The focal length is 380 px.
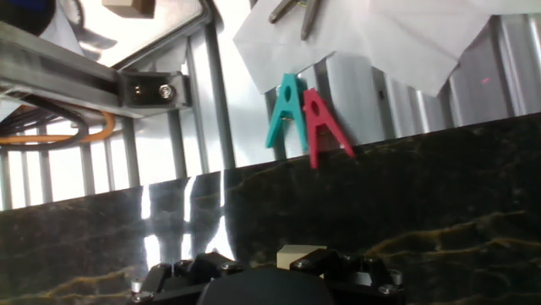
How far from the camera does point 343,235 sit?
0.26m

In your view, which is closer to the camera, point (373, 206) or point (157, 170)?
point (373, 206)

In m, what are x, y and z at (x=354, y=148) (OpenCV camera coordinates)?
(0.057, 0.000, 0.266)

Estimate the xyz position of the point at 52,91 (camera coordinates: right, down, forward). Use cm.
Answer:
(-11.7, -3.0, 20.3)

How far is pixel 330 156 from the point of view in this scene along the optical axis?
0.27 meters

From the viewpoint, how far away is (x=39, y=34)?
31.3 centimetres

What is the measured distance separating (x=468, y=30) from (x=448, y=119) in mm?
60

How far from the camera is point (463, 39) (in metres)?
0.26

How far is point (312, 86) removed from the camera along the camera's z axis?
0.904 ft

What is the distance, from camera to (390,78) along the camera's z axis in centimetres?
26.6

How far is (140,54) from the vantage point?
293 millimetres

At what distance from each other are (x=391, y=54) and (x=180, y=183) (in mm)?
180

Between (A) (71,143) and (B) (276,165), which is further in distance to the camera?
(A) (71,143)

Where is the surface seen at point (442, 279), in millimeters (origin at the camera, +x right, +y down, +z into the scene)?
(109, 84, 248)

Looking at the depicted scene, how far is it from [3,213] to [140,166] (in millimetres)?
131

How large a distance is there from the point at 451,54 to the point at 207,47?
17.6 centimetres

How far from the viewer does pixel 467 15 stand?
0.831ft

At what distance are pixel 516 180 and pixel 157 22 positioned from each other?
271 mm

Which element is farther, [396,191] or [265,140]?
[265,140]

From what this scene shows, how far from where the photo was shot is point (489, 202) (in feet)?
0.81

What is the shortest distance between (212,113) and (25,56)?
12.9 cm

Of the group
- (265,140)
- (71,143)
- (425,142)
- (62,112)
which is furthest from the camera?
(71,143)

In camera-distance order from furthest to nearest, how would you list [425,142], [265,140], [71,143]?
[71,143], [265,140], [425,142]
